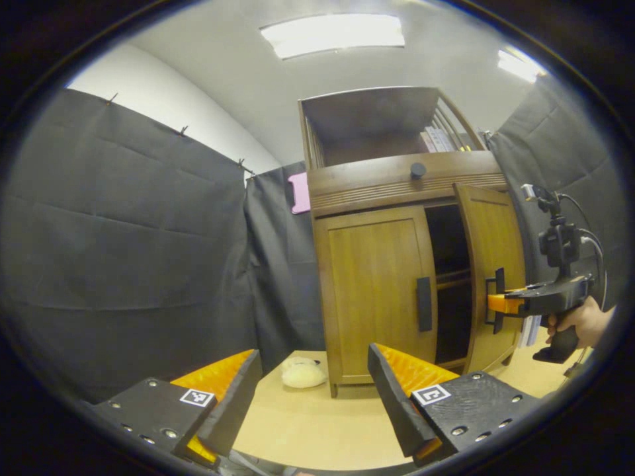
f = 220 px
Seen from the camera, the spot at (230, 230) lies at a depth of 53.5 in.
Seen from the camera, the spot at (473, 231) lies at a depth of 13.5 in.
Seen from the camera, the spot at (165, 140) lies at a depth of 35.0 in.
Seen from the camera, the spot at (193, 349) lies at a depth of 31.0 in.
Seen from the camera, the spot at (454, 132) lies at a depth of 26.1 in.
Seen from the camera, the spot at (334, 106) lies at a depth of 31.2 in.
